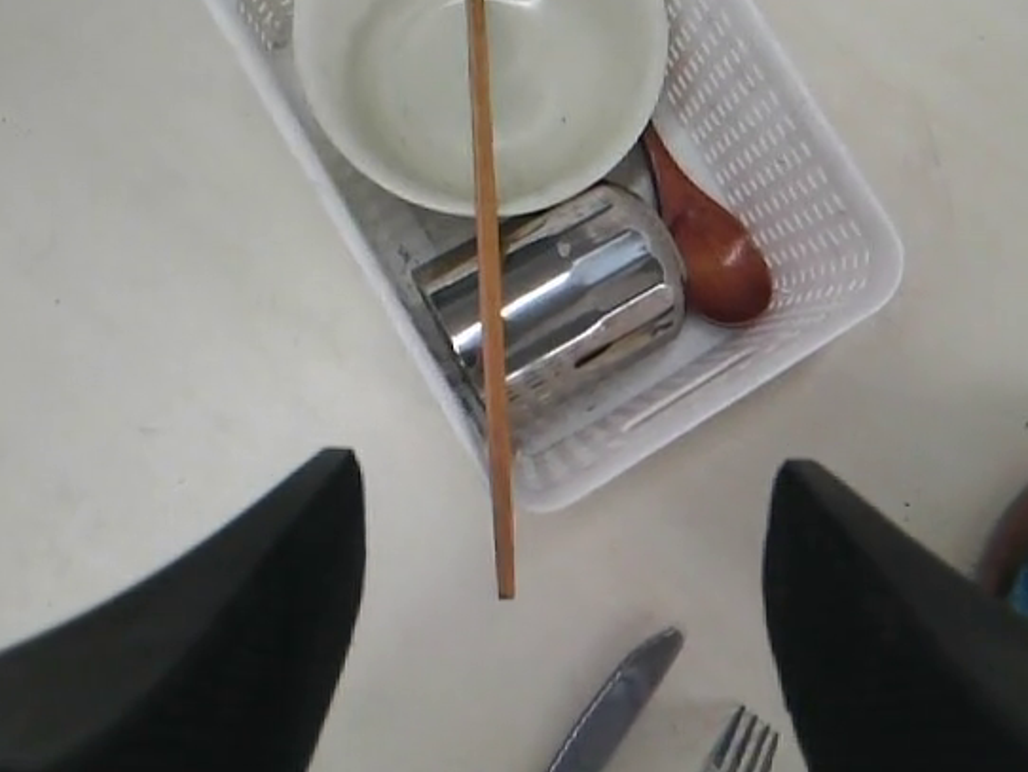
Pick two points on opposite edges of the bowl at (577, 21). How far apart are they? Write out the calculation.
Physical span ≈ 12.9 cm
Opposite edges: (294, 42), (666, 42)
Span in pixels = 666 - 294 = 372 px
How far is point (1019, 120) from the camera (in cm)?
39.7
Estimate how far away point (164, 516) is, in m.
0.345
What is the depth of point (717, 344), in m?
0.367
